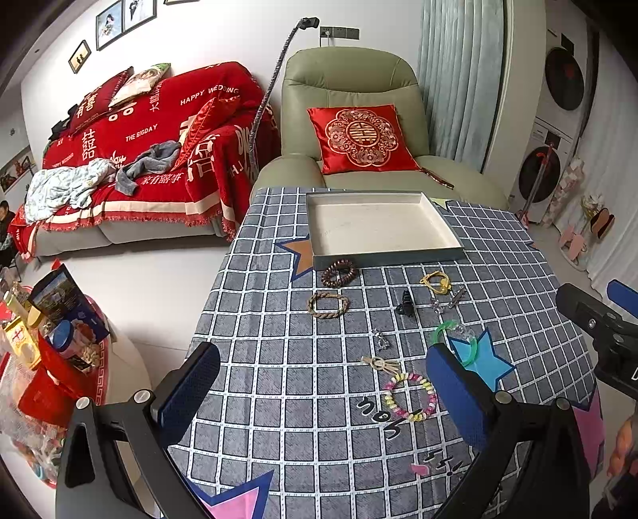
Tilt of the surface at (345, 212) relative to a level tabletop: 2°
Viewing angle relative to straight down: 45°
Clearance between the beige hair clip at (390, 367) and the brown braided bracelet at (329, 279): 5.0 in
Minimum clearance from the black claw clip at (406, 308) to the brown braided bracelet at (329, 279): 3.4 in
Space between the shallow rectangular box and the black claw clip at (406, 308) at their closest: 2.9 in
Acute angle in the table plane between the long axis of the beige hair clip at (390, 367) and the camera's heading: 69°
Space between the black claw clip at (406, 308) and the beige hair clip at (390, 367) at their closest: 2.8 in
